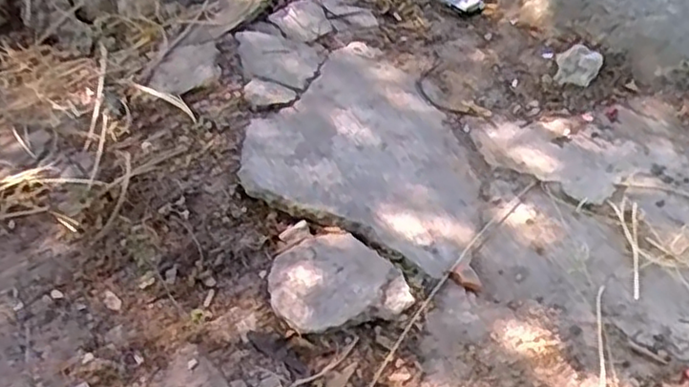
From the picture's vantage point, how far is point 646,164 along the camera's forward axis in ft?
4.598

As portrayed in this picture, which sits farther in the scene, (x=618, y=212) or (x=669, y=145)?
(x=669, y=145)

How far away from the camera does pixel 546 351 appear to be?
43.14 inches

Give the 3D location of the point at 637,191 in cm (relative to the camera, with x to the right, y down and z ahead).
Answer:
(56.4, -0.4, 133.9)

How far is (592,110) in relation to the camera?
5.000 ft

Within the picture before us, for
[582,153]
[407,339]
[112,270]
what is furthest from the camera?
[582,153]

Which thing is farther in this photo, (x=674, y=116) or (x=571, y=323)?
(x=674, y=116)

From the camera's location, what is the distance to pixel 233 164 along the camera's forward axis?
4.360ft

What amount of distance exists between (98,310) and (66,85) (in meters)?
0.754

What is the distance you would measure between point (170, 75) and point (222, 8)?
207 mm

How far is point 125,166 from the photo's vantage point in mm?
1392

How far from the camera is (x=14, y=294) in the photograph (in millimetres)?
1270

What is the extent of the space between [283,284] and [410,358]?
0.243 metres

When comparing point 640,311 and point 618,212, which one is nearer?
point 640,311

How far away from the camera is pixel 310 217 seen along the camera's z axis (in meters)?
1.263

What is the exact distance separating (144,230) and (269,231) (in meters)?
0.230

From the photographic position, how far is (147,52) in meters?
1.687

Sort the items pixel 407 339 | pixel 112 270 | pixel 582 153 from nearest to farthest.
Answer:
1. pixel 407 339
2. pixel 112 270
3. pixel 582 153

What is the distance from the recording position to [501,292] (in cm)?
116.8

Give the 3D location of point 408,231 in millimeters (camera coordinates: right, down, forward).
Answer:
(116, 69, 1255)

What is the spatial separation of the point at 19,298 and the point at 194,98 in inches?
21.29

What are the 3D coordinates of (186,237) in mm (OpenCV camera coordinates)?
(-286, 80, 1260)

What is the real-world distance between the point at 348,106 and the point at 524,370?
680 millimetres
